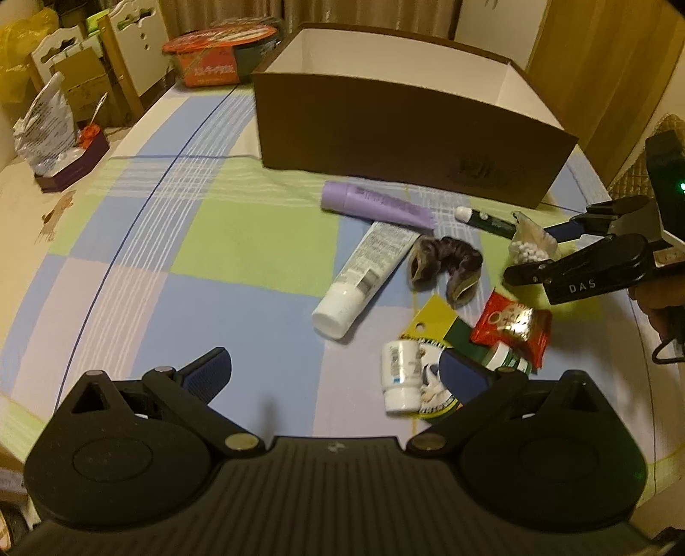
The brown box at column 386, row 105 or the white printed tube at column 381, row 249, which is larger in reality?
the brown box

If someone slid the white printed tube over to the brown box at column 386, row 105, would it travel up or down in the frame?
up

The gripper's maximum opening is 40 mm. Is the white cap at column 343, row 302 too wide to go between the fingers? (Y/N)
N

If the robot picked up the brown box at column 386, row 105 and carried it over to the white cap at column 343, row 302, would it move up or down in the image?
down

